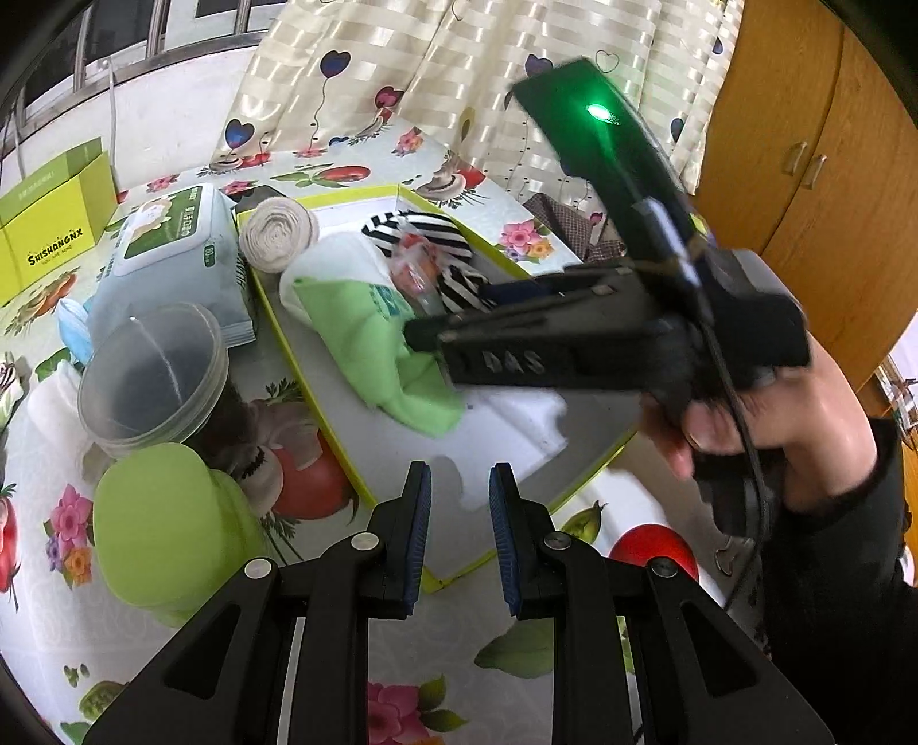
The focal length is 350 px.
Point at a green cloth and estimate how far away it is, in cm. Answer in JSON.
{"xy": [358, 319], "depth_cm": 15.4}
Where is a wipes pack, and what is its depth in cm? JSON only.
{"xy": [177, 249], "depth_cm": 13.0}
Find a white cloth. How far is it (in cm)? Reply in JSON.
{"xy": [281, 228], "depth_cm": 17.4}
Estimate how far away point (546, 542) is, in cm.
7.7
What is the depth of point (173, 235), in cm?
13.4
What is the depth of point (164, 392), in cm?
9.3
